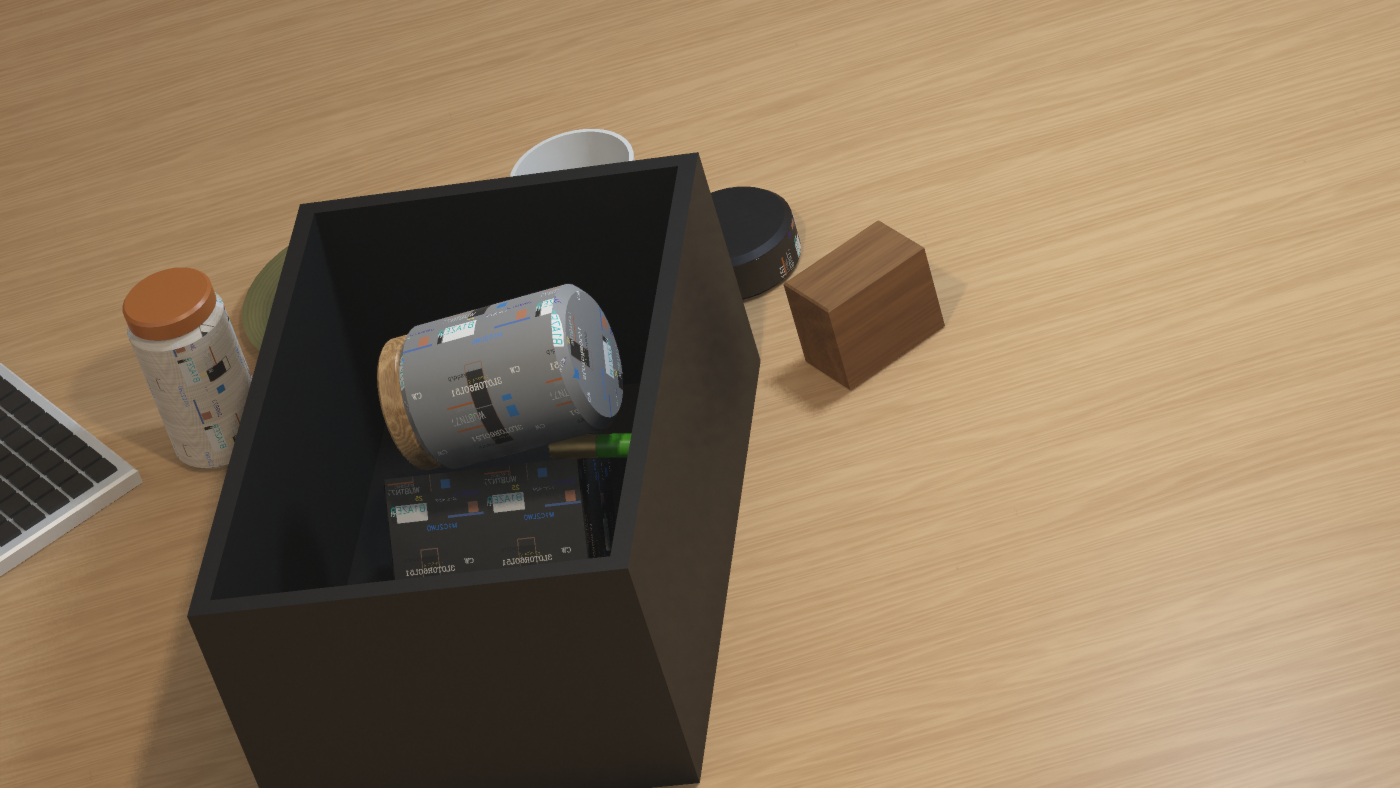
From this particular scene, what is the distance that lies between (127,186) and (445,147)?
238 millimetres

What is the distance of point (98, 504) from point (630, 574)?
0.553 metres

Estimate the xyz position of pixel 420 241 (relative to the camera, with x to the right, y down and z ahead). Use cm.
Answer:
(-17.6, -9.6, 287.0)

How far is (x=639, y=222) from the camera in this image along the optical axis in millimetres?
2842

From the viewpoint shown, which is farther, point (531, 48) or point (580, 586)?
point (531, 48)

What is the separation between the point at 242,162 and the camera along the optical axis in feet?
10.612

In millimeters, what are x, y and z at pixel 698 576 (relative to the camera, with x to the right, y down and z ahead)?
(-1, 108, 2689)

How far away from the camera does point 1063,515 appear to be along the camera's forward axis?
2737 millimetres

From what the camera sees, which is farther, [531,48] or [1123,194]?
[531,48]

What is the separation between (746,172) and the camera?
121.29 inches

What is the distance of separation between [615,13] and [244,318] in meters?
0.389

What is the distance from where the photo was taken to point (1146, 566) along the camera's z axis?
8.807 ft

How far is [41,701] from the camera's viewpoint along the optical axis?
283.1 centimetres

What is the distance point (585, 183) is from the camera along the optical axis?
282.7cm

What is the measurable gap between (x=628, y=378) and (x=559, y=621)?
0.392 m

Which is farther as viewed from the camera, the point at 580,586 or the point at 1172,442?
the point at 1172,442

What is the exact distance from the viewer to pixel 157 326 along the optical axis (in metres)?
2.892
